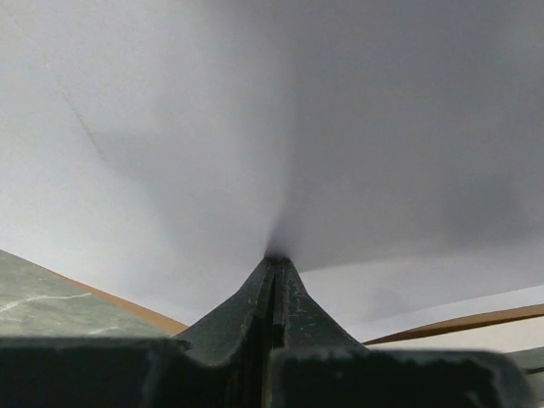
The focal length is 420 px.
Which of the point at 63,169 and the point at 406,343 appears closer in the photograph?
the point at 63,169

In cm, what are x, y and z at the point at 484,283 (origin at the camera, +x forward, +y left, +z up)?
(14.6, -7.6, -2.8)

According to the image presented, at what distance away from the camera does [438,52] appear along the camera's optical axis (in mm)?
76

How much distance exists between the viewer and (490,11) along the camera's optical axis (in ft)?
0.227

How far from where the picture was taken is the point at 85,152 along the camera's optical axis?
0.108 m

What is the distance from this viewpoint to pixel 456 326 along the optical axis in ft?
0.590

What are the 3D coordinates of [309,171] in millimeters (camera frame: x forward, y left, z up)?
(106, -10, 8)

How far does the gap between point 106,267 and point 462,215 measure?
0.126 meters

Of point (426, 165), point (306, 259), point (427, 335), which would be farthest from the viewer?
point (427, 335)

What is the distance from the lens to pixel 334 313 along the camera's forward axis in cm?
17.7

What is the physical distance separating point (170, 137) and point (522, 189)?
88 mm

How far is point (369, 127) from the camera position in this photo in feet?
0.304

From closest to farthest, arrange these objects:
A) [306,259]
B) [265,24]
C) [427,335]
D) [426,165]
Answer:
1. [265,24]
2. [426,165]
3. [306,259]
4. [427,335]

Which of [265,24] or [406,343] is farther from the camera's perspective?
[406,343]

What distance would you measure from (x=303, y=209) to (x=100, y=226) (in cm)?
6.6

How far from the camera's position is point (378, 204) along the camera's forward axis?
0.115 m

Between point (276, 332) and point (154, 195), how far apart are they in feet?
0.189

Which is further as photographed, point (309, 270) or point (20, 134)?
point (309, 270)

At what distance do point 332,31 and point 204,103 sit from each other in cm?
3.1

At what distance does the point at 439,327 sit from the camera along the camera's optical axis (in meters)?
0.183

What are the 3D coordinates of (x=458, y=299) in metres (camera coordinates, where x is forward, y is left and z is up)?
(0.159, -0.073, -0.037)

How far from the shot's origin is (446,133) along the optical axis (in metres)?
0.091
